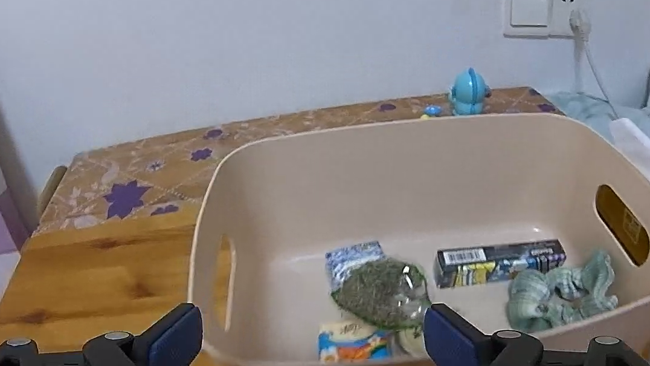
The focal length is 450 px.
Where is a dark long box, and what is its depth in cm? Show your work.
Location: (500, 262)
Edge pixels: (497, 244), (501, 282)
Size in the image = sqrt((501 - 497)^2 + (282 - 244)^2) = 38 px
Real size ≈ 3.0 cm
Depth = focal length * real size / size in the image = 450 * 3.0 / 38 = 35.5 cm
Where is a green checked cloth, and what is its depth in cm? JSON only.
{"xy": [560, 291], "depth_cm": 30.4}
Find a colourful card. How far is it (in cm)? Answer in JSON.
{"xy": [355, 343], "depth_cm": 29.1}
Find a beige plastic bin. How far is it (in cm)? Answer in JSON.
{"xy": [485, 137], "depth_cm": 34.3}
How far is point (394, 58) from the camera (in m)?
0.617
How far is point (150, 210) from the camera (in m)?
0.481
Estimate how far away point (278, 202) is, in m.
0.361
